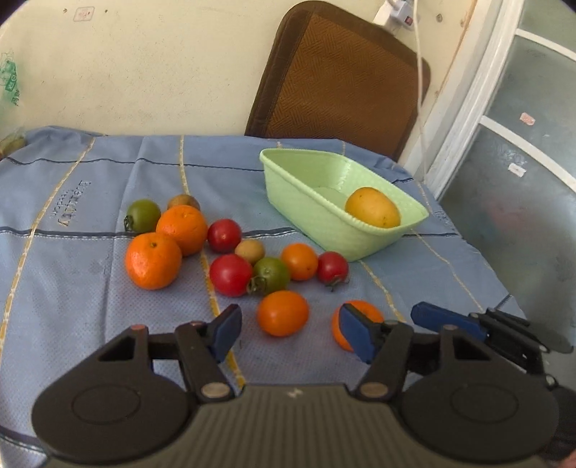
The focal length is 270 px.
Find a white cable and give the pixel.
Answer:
(419,90)

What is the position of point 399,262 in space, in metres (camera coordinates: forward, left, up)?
(0.291, -0.120, -0.018)

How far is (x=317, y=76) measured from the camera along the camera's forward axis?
15.45 inches

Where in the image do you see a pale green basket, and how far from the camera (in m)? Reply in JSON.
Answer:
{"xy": [324, 216], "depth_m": 0.234}

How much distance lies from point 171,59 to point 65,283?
1.161 feet

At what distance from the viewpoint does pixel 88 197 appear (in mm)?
206

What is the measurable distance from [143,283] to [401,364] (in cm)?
14.9

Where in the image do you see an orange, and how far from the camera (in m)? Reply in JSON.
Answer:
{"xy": [283, 312], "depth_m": 0.158}

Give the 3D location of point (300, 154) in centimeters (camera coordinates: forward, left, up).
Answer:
(33.9, -0.8, 12.2)

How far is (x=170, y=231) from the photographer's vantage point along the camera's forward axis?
177 millimetres

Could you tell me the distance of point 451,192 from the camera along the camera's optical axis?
0.56m

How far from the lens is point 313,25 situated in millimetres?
314

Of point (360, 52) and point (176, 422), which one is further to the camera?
point (360, 52)

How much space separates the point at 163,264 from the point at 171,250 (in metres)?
0.01

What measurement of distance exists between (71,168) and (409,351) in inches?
14.79

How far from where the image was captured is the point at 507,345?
5.23 inches

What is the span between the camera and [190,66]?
1.058 feet

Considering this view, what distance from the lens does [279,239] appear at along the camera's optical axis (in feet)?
0.82

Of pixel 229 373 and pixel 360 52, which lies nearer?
pixel 229 373

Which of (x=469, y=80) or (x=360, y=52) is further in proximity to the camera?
(x=469, y=80)
